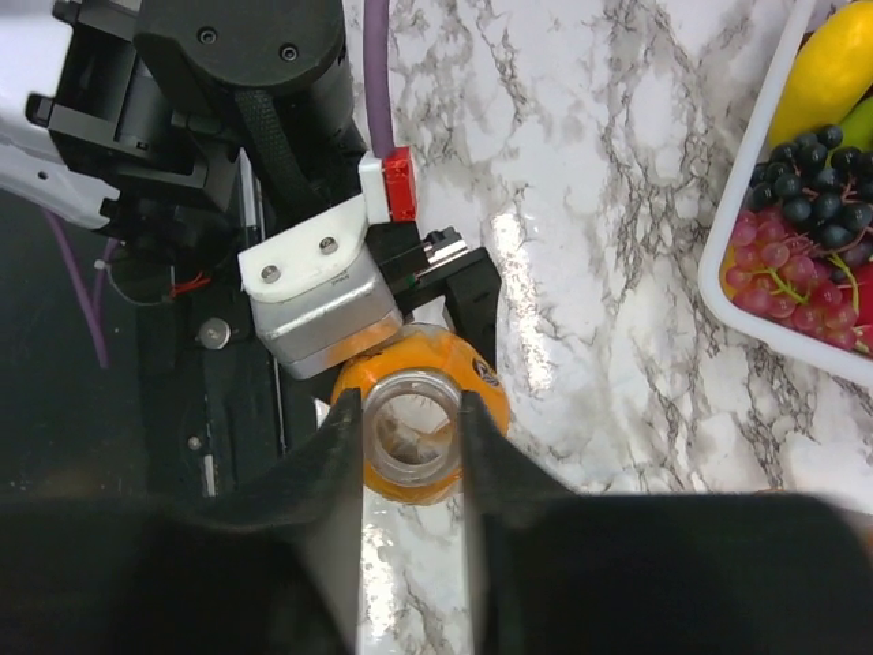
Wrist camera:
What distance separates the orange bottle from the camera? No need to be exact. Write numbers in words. Six inches
